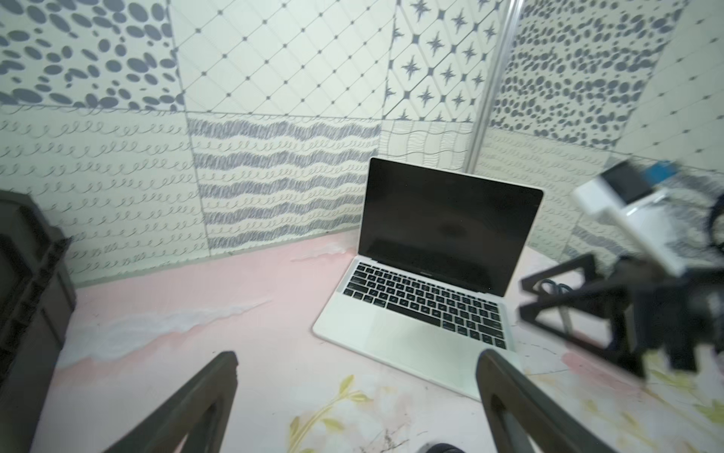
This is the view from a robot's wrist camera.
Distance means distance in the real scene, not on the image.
Q: The spot at pixel (206, 416) to the spot at pixel (344, 438), how far? Reply in plain English.
A: Just about 0.270 meters.
Q: Of the spot at pixel (554, 83) and the spot at pixel (344, 438), which has the smaller depth? Reply in plain English.
A: The spot at pixel (344, 438) is the nearer one.
Q: What's the range from the camera to the spot at pixel (415, 91)? Reply in plain English.
A: Estimated at 0.664 meters.
Q: Tell me whether the spot at pixel (655, 438) is closer to the camera than the spot at pixel (206, 416). Answer yes or no.
A: No.
